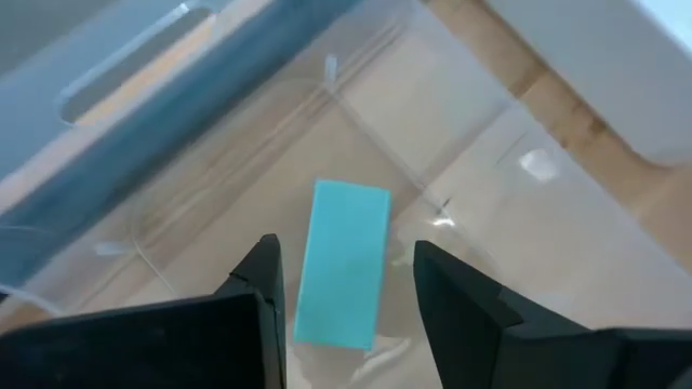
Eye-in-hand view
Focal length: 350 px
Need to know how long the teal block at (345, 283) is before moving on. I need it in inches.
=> Maybe 2.4 inches.
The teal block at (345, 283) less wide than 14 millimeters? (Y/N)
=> N
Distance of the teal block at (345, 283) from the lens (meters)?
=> 0.130 meters from the camera.
